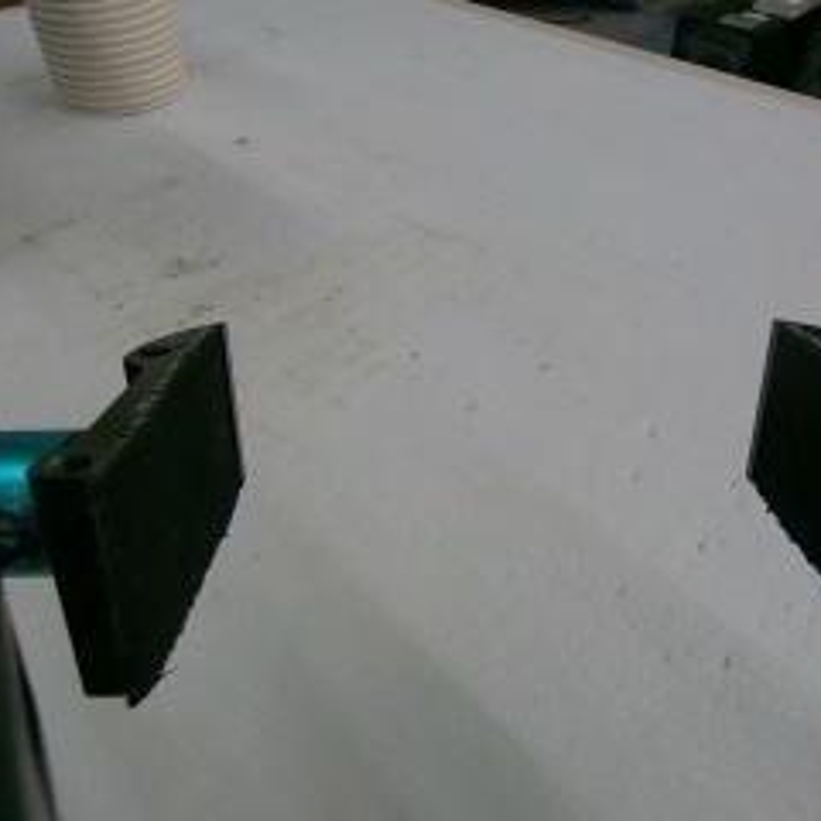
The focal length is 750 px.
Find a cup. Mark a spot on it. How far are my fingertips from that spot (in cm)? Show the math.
Where the fingertips would meet: pixel (495, 452), depth ≈ 11.2 cm
Cup: pixel (114, 53), depth ≈ 38.2 cm
Forward = object depth − fingertip depth = 38.2 − 11.2 = 27.0 cm
Right of the fingertips ≈ -17.5 cm
Down from the fingertips ≈ -19.1 cm
Straight-line distance = √(forward² + right² + down²) = √(27.0² + (-17.5)² + (-19.1)²) = 37.4 cm
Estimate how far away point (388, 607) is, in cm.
18.3
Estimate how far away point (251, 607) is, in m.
0.183
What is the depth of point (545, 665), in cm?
17.3
